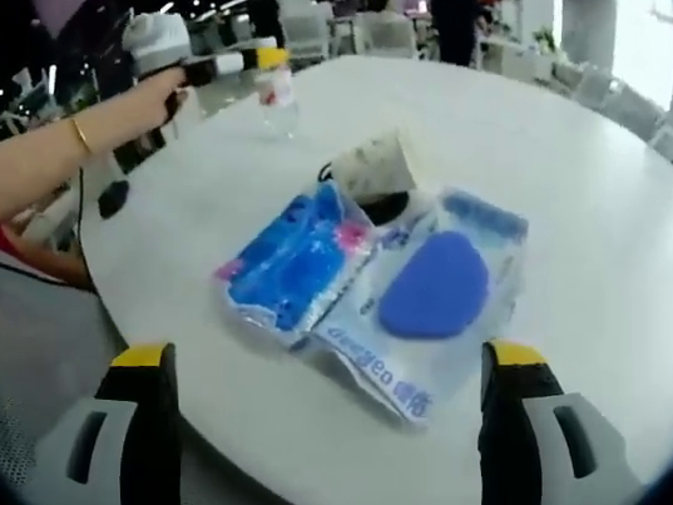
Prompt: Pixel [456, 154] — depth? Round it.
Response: 34 centimetres

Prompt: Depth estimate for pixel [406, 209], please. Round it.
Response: 28 centimetres

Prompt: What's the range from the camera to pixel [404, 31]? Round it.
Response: 166 centimetres

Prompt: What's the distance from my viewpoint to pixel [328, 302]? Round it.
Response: 21 centimetres

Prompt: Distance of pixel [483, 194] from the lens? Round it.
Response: 28 centimetres

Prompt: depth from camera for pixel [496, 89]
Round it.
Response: 56 centimetres

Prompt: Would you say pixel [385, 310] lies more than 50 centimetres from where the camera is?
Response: nope

